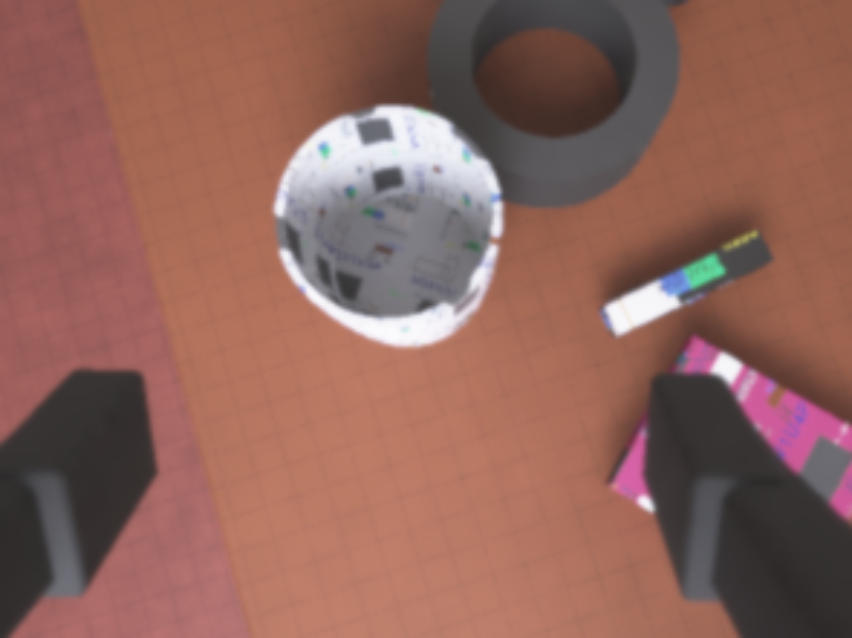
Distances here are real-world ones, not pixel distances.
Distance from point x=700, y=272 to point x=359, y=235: 0.166 meters
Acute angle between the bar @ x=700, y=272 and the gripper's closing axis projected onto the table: 26°
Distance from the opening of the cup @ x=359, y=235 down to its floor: 0.097 meters
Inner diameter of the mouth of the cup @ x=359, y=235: 0.081 meters
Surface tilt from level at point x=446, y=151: 88°
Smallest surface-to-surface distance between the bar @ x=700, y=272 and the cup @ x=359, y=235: 0.055 meters
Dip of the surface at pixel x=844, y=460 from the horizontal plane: 0°
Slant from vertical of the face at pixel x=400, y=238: 90°
